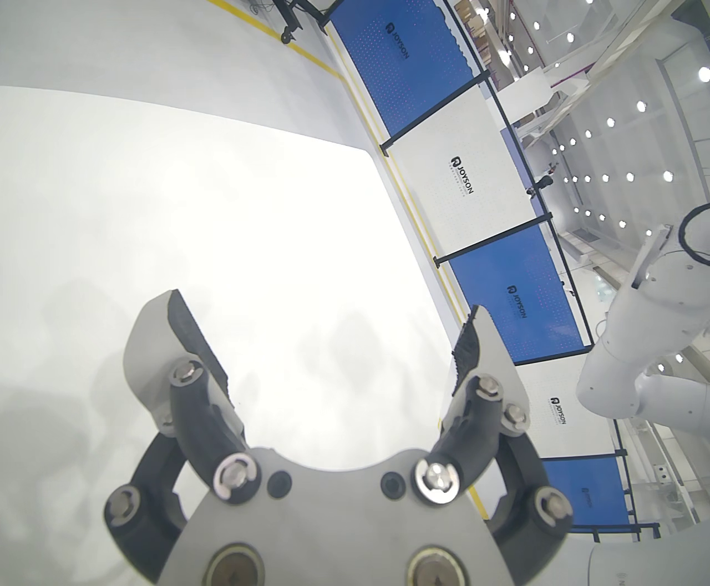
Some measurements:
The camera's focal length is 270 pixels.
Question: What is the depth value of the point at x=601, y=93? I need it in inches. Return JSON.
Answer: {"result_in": 152.6}

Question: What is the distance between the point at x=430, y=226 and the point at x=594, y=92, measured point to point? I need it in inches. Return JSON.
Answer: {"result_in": 164.8}

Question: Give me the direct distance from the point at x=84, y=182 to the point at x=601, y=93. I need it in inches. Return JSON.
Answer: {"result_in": 262.8}

